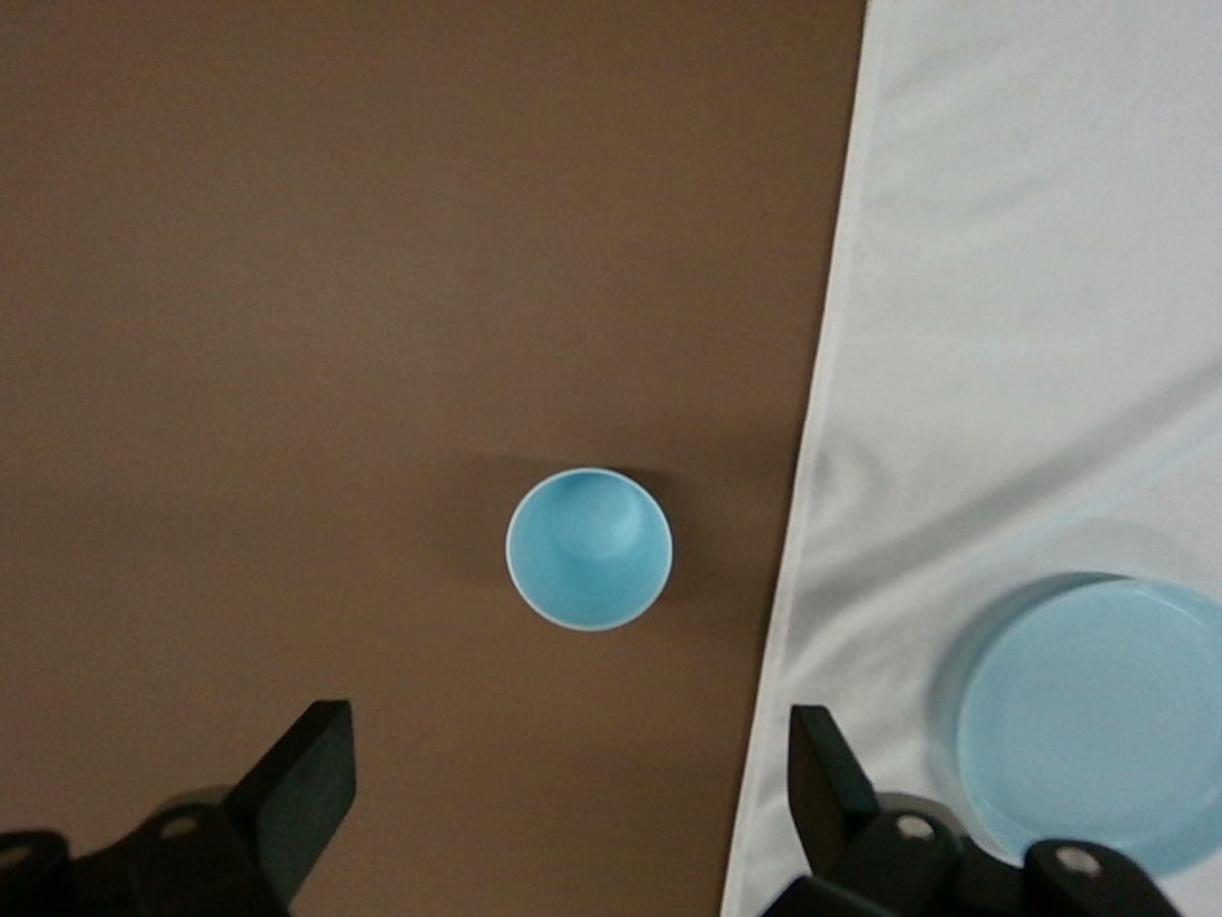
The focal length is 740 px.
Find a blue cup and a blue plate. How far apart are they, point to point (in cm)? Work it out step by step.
Blue cup: pixel (587, 543), depth ≈ 42.3 cm
Blue plate: pixel (1089, 740), depth ≈ 43.6 cm
Difference across the image ≈ 32.1 cm
Depth difference = 43.6 - 42.3 = 1.3 cm
Straight-line distance = sqrt(difference across the image^2 + depth difference^2) = sqrt(32.1^2 + 1.3^2) = 32.1 cm
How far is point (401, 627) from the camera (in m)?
0.432
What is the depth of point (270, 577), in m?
0.428
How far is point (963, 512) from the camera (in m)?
0.424
